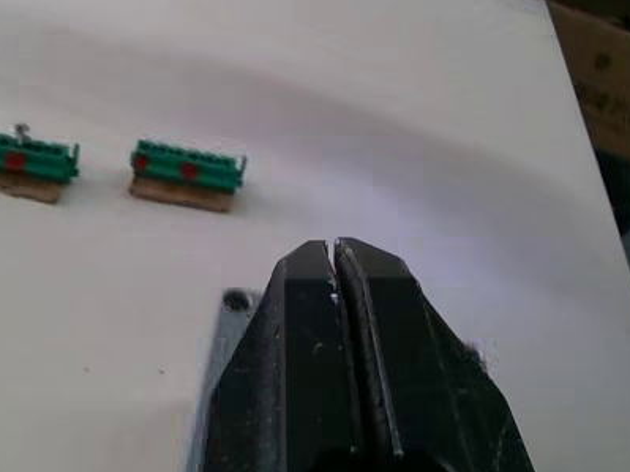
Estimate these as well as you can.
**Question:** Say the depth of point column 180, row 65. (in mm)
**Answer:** 331 mm.

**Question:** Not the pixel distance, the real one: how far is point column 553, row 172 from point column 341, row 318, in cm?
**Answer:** 32.3 cm.

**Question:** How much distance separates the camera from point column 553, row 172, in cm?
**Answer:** 36.4 cm.

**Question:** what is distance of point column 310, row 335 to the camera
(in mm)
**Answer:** 70 mm.

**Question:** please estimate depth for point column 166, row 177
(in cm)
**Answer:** 26.2 cm.

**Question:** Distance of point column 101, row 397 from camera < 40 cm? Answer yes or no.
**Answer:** Yes.

